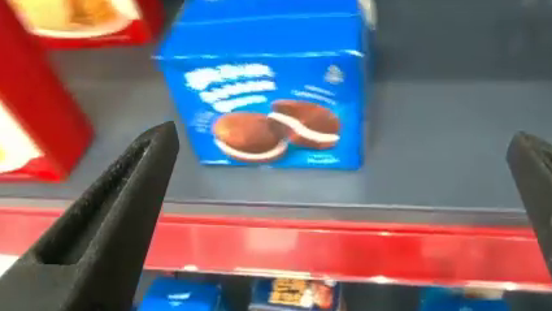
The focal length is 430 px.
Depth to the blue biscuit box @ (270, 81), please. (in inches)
Maybe 9.5 inches.

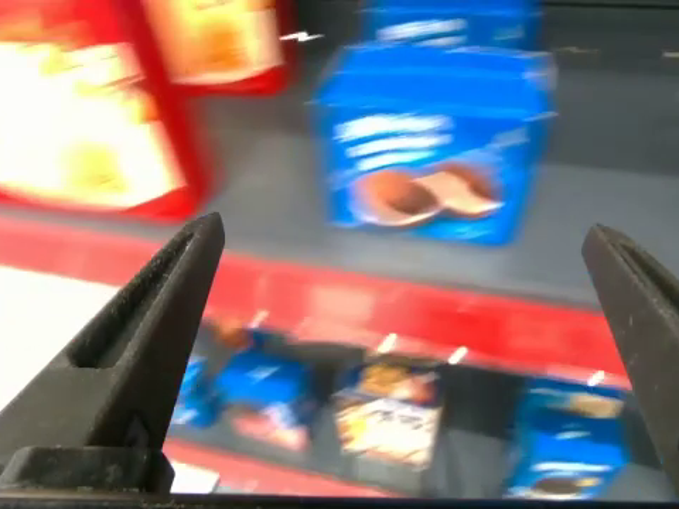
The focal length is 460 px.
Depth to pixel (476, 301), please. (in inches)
Maybe 10.3 inches.

